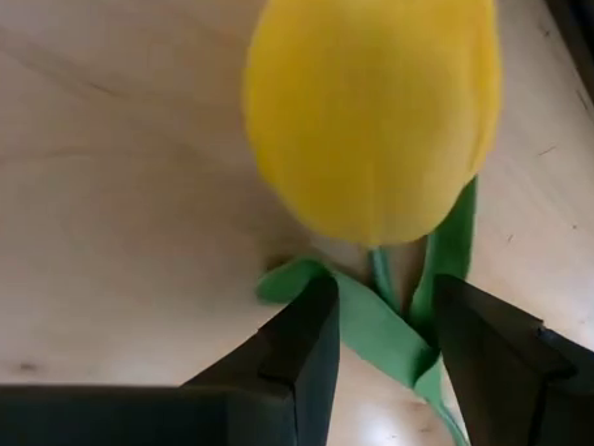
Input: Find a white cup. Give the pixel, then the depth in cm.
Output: I'd need a view that shows the white cup, and this one doesn't.
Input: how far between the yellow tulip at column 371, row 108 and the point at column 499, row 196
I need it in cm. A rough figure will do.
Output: They're about 6 centimetres apart.
